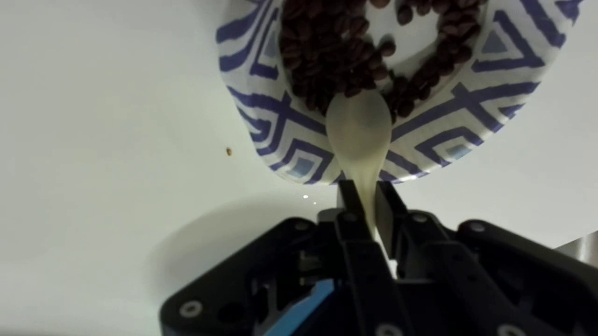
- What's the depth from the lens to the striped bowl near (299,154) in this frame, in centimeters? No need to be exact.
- It's roughly 18 cm from the lens.
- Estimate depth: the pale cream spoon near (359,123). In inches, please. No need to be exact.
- The depth is 7 in.
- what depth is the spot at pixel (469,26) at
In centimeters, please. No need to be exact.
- The depth is 17 cm.
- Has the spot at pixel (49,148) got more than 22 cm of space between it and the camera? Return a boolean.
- false
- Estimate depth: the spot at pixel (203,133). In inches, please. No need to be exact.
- Roughly 7 in.
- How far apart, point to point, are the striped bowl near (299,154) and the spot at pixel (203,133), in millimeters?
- Estimated: 56 mm.
